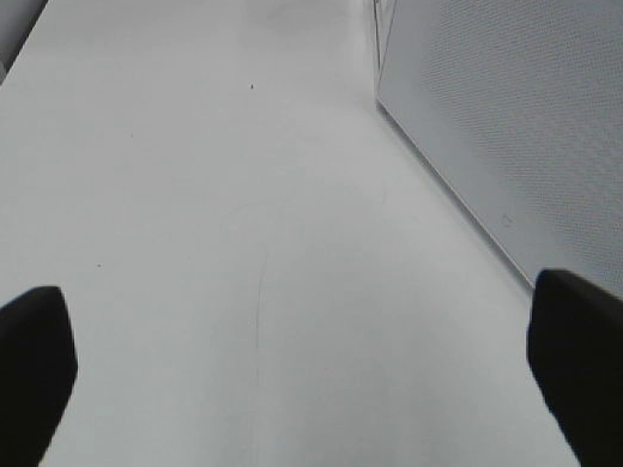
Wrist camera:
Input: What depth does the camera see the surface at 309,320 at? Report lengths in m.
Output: The surface at 309,320 sits about 0.401 meters away.
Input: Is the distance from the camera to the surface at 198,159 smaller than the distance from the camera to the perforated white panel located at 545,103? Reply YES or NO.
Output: NO.
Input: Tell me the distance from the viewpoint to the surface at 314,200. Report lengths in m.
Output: Roughly 0.468 meters.
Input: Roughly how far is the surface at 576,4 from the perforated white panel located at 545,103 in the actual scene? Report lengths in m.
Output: It comes to 0.061 meters.
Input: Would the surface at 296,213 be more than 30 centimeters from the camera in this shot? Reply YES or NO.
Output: YES.
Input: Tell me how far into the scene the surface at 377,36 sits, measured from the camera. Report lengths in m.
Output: Its depth is about 0.600 meters.
